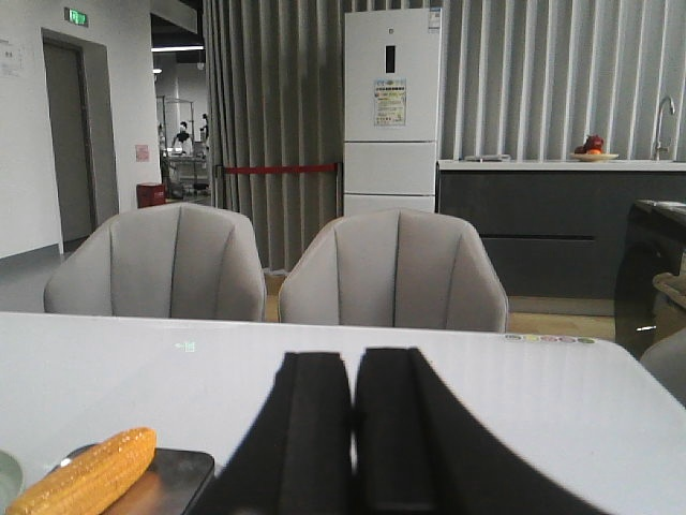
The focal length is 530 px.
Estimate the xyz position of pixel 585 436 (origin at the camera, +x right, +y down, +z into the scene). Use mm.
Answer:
(264, 205, 571)

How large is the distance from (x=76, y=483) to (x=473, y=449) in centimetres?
39.1

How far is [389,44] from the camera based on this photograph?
2.984 metres

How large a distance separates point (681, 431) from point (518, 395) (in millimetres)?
171

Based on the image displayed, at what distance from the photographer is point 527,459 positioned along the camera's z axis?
0.530 meters

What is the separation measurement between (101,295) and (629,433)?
3.436 ft

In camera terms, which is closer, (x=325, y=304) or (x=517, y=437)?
(x=517, y=437)

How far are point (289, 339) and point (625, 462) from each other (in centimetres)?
48.6

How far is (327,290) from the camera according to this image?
1154mm

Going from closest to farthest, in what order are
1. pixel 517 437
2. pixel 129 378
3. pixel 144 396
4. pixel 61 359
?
pixel 517 437, pixel 144 396, pixel 129 378, pixel 61 359

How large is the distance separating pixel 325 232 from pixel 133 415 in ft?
2.147

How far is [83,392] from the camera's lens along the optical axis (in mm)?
678

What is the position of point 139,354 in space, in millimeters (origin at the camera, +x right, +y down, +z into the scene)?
(-299, 164, 794)

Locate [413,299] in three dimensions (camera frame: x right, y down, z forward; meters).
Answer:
(0.160, 0.120, 1.153)

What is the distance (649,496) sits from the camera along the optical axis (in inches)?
18.71

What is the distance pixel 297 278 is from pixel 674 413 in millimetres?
709

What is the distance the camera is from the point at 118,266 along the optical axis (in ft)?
3.979

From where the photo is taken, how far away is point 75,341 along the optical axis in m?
0.843

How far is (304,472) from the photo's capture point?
0.242 ft

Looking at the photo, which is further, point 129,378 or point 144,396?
point 129,378

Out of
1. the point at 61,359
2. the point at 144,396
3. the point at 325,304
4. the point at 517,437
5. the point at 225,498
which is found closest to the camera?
the point at 225,498

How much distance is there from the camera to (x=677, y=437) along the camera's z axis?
568mm

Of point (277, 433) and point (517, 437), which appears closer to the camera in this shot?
point (277, 433)
